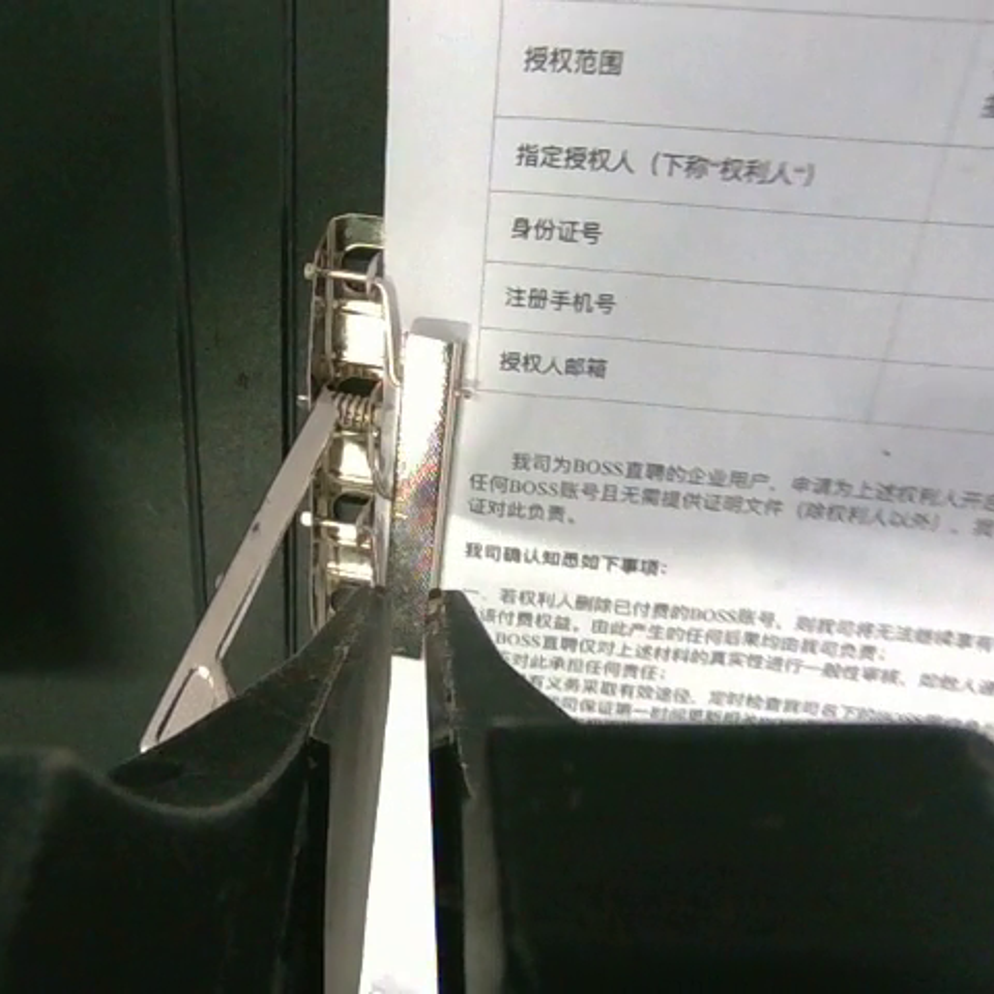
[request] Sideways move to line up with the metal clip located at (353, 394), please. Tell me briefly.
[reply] 11 mm to the left, more or less.
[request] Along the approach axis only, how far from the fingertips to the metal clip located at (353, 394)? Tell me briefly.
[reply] 37 mm.
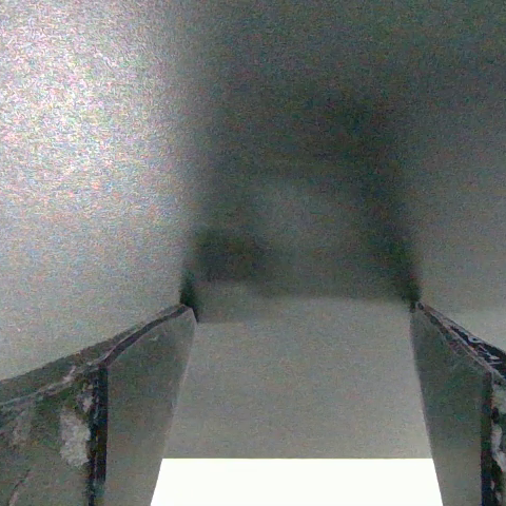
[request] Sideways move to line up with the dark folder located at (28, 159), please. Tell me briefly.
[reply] 66 mm to the left, more or less.
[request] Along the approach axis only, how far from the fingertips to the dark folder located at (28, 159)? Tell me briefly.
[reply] 9 mm.
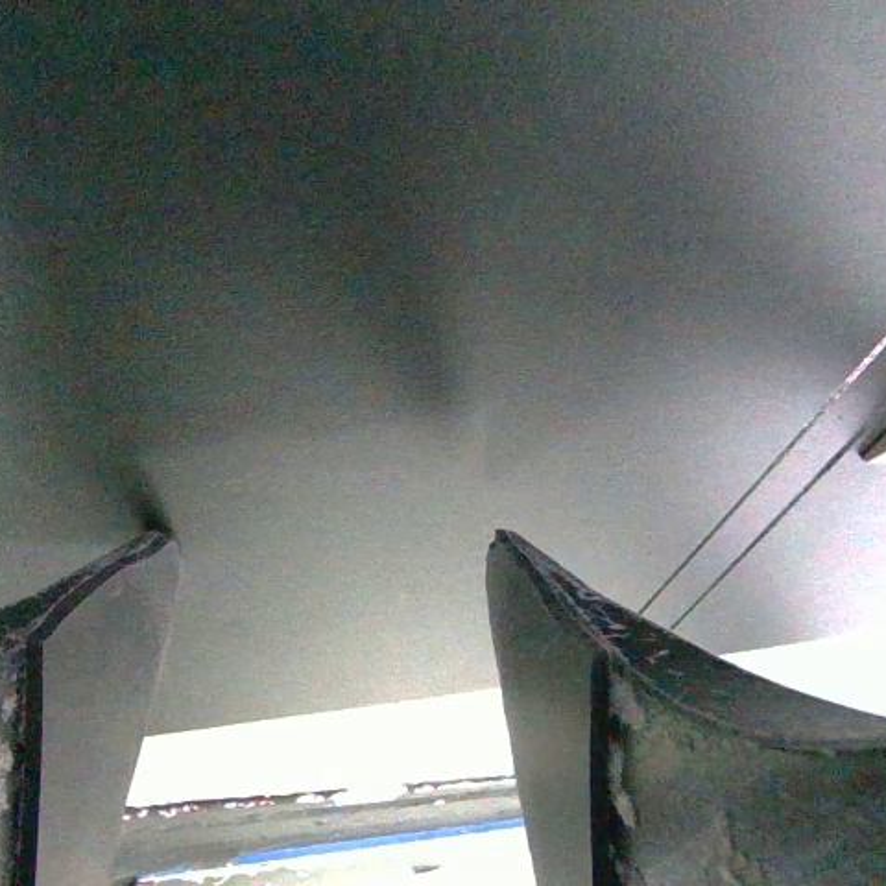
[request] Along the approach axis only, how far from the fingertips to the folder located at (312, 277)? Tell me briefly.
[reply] 8 mm.
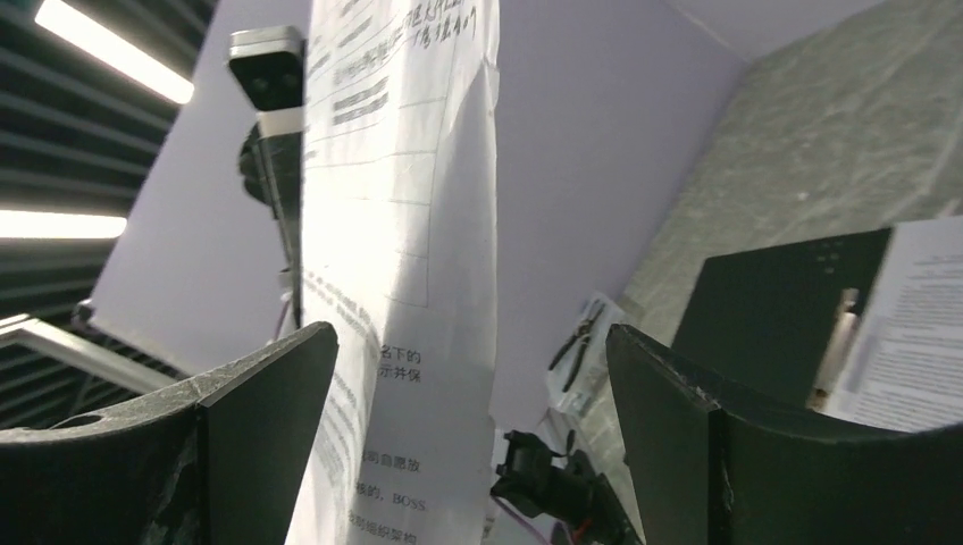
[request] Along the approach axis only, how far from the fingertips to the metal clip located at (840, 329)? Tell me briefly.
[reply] 158 mm.
